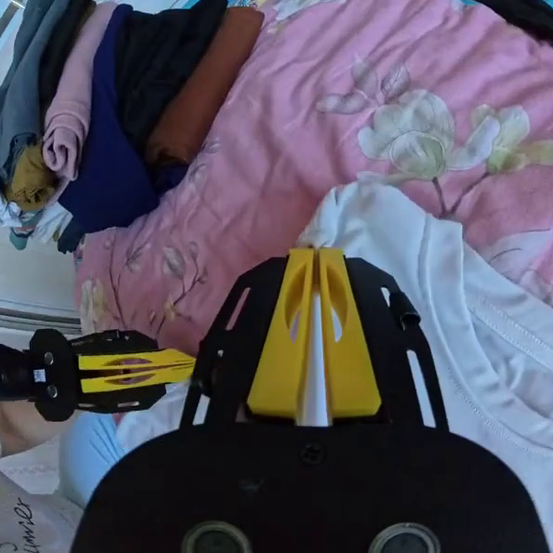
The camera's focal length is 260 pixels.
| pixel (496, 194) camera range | 11.6 centimeters |
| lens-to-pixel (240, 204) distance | 23.2 centimeters |
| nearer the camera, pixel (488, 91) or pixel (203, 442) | Pixel (203, 442) |
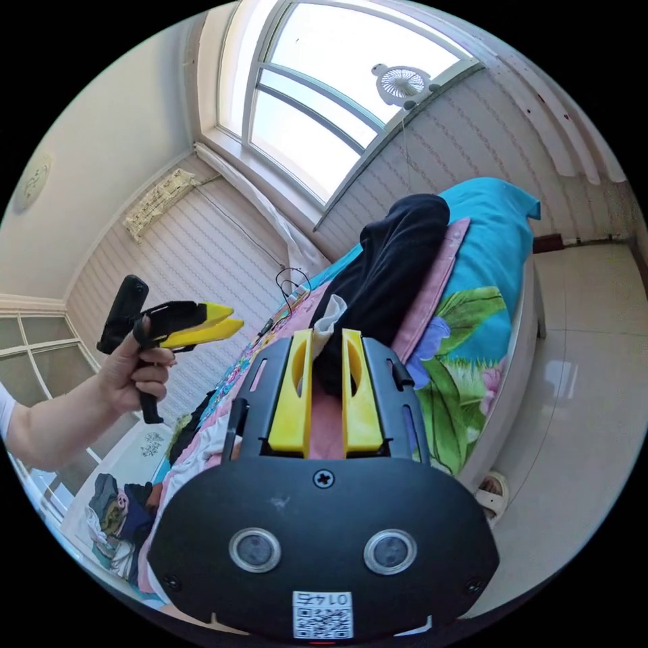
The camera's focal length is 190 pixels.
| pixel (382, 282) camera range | 20.2 centimeters |
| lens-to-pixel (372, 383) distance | 8.0 centimeters |
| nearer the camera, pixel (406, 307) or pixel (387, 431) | Pixel (387, 431) |
